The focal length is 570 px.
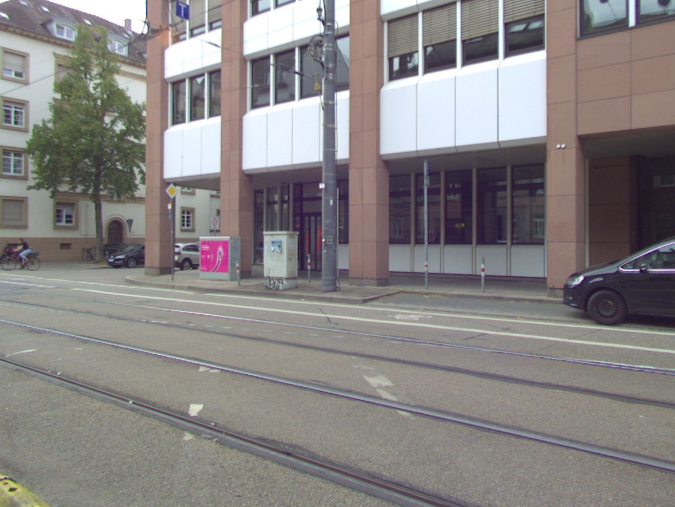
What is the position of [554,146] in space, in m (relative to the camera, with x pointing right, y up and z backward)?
(5.20, 2.49, -13.60)

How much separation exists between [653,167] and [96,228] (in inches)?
1430

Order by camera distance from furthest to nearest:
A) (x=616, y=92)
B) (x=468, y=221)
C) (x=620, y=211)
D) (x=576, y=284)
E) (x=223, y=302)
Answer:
(x=468, y=221), (x=620, y=211), (x=223, y=302), (x=616, y=92), (x=576, y=284)

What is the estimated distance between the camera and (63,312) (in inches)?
484

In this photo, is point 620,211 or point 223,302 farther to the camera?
point 620,211

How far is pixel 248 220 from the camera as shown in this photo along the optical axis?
20760mm

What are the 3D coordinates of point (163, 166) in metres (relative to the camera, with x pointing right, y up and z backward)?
(-7.22, 3.50, -23.45)

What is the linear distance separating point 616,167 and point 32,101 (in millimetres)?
36744

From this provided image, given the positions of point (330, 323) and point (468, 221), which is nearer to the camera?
point (330, 323)

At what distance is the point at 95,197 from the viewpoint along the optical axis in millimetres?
36161

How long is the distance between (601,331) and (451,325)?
2.50m

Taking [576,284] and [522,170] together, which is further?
[522,170]

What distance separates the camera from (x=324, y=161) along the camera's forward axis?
15697 millimetres

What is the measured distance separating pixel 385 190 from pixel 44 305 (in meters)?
9.61

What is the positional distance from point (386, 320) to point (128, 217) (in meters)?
37.2

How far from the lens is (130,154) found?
3553cm

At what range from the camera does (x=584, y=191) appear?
1366cm

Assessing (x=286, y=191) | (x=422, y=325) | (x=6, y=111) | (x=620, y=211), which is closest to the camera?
(x=422, y=325)

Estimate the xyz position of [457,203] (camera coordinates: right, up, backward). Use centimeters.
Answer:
(431, 175, -2045)

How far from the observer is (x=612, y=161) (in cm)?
1649

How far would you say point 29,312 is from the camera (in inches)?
475

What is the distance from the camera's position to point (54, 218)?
39.5m

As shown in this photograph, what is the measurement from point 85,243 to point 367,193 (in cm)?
3095
